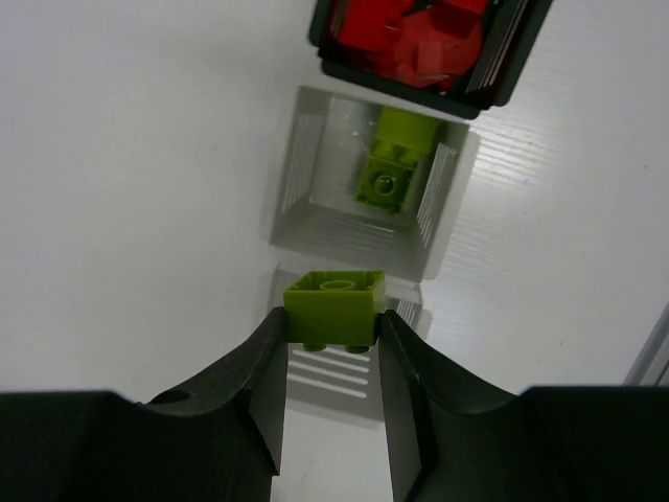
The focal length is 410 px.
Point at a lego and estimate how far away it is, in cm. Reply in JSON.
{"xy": [332, 307], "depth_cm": 13.5}
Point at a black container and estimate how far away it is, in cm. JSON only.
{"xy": [512, 23], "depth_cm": 17.9}
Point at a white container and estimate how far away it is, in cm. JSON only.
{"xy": [319, 222], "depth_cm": 25.4}
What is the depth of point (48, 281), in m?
0.340
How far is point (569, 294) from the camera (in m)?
0.293
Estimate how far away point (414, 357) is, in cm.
9.7
